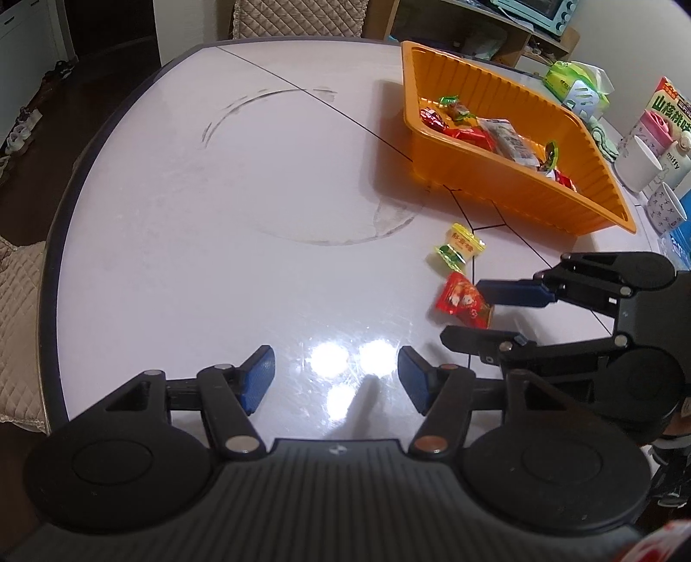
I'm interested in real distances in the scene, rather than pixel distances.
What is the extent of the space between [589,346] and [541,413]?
0.281 ft

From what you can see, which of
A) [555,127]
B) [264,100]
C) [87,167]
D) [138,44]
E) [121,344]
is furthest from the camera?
[138,44]

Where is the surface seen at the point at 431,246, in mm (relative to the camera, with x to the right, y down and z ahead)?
(74, -21, 247)

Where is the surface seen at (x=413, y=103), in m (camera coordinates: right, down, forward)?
(0.060, -0.135, 0.227)

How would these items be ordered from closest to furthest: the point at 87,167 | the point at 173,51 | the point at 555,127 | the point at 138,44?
1. the point at 87,167
2. the point at 555,127
3. the point at 173,51
4. the point at 138,44

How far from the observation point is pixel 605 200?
0.877 feet

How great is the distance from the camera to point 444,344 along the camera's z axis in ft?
0.630

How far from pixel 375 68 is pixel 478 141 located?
0.208 m

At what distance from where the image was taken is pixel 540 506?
35 mm

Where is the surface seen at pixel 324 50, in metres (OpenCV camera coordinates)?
(-0.020, -0.328, 0.393)

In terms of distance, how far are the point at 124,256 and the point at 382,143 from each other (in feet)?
0.829

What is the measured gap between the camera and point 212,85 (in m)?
0.312

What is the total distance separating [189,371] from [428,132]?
0.225 meters

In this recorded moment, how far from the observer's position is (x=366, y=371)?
0.635ft

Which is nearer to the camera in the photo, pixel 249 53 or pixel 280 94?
pixel 280 94

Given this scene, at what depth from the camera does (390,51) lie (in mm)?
431

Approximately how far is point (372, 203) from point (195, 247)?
142mm

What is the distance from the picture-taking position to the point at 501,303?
19.8 centimetres

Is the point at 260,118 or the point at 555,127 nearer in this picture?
the point at 260,118

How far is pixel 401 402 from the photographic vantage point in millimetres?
187

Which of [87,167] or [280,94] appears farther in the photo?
[280,94]

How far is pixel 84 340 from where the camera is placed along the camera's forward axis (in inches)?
6.54

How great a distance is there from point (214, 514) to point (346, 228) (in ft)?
0.712
